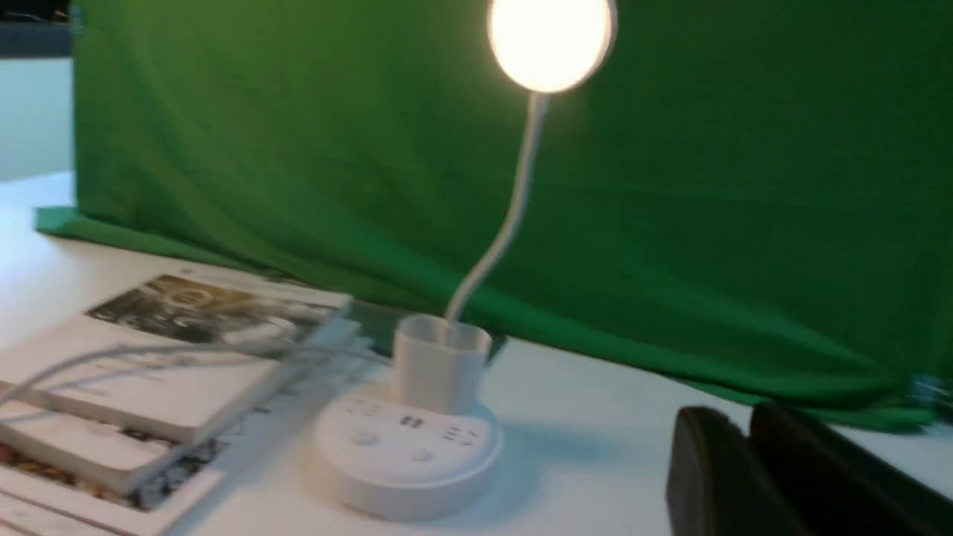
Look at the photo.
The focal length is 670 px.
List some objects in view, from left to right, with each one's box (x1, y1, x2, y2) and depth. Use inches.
- book: [0, 269, 351, 494]; 17.6 in
- green cloth backdrop: [37, 0, 953, 430]; 23.6 in
- white desk lamp: [313, 0, 615, 520]; 18.1 in

